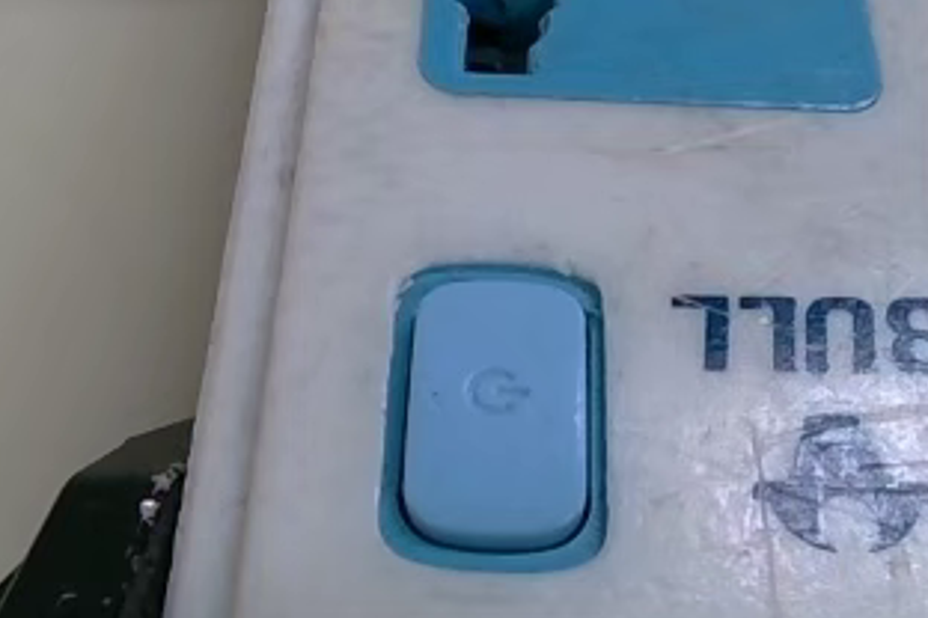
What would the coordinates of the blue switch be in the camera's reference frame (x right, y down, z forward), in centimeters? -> (-0.1, 0.7, 6.8)
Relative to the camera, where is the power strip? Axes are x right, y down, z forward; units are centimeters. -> (0.9, 0.8, 6.8)
